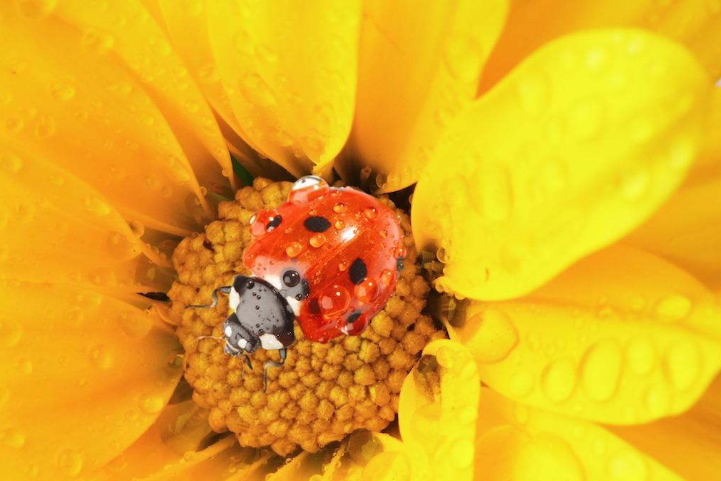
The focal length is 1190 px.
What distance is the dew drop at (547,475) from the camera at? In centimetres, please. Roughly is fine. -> 4 centimetres
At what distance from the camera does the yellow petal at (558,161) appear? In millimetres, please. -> 36 millimetres
